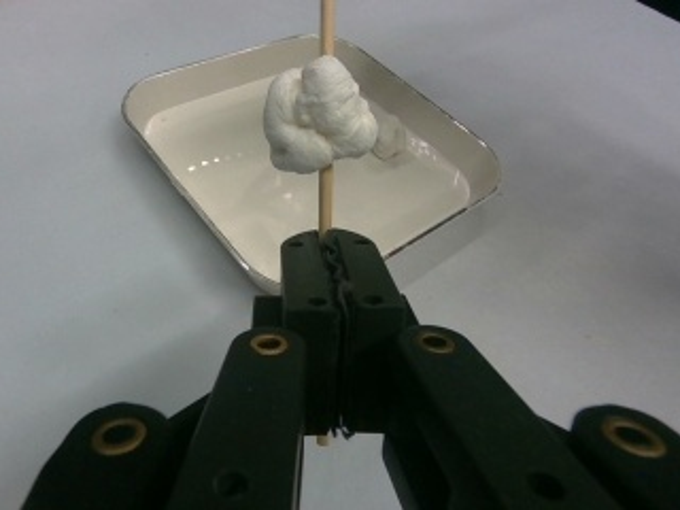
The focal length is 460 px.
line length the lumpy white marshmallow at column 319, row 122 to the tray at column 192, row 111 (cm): 15.6
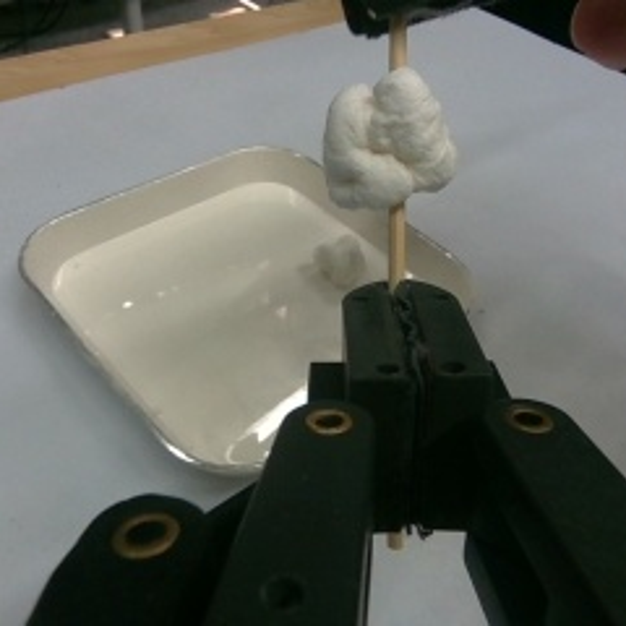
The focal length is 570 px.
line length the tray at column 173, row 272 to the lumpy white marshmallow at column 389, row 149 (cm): 15.6
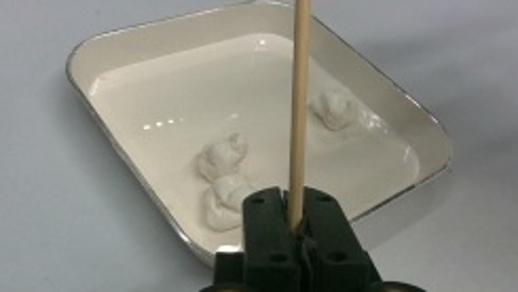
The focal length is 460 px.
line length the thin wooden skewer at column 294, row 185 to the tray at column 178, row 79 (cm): 16.7
